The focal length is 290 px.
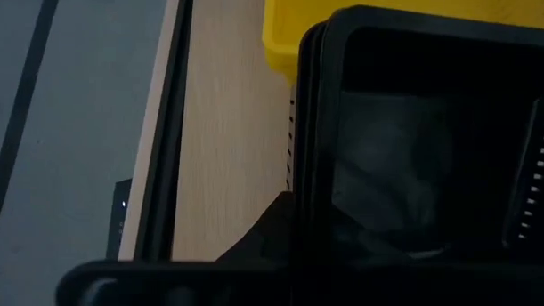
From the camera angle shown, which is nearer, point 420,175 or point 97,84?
point 420,175

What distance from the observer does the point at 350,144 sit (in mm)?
144

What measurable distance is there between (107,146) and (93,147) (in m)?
0.052

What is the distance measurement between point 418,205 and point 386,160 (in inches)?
1.22

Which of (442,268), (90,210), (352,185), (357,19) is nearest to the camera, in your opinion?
(442,268)

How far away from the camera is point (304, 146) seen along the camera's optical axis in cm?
9.1

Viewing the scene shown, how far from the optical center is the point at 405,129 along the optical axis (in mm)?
147

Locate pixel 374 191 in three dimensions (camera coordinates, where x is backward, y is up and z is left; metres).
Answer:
(-0.147, -0.020, -0.053)

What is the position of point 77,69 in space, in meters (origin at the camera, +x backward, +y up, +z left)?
(-1.107, 0.318, 0.740)

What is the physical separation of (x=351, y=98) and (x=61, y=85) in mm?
1285

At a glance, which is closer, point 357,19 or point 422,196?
point 357,19

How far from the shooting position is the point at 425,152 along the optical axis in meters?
0.150

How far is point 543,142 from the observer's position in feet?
0.491

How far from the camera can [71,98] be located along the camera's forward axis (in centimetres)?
108.2

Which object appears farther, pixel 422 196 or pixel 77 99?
pixel 77 99

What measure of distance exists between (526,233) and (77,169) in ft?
3.936

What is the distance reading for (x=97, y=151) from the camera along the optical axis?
40.71 inches

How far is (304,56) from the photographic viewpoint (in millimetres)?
98

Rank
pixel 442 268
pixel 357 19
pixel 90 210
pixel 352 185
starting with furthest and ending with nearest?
pixel 90 210 > pixel 352 185 > pixel 357 19 > pixel 442 268

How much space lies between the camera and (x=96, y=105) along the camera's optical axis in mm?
1073

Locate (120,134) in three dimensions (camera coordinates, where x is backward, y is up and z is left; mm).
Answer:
(-1046, 66, 546)

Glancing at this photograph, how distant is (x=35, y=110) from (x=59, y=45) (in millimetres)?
272

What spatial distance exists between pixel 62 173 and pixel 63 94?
0.994ft
